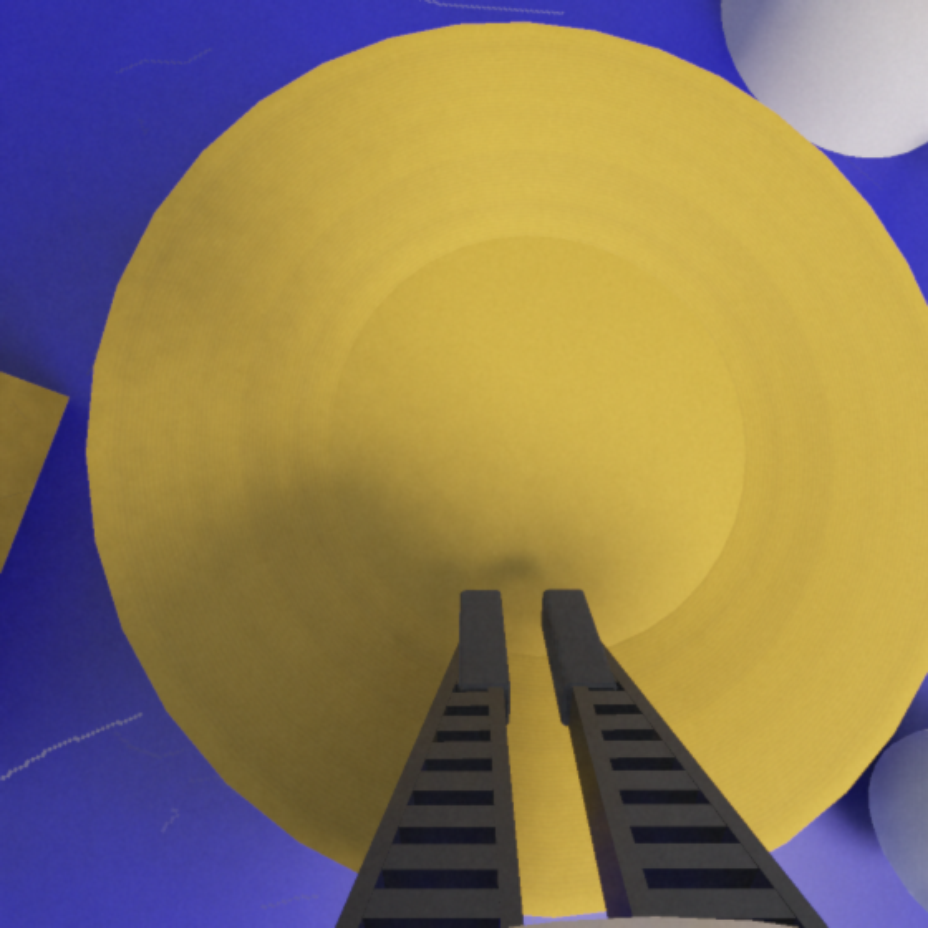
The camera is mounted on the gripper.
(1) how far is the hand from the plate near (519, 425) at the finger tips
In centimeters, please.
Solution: 4.2 centimetres
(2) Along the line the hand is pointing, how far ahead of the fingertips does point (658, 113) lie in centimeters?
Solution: 6.1 centimetres
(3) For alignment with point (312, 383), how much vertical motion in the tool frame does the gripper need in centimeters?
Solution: up 3.9 centimetres
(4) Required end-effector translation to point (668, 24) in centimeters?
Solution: right 4.8 centimetres; up 12.9 centimetres; forward 10.4 centimetres
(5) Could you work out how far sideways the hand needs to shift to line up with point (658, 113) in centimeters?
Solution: right 3.5 centimetres
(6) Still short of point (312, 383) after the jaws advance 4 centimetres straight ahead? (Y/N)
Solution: N
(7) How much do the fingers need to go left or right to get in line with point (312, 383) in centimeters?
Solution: left 4.6 centimetres
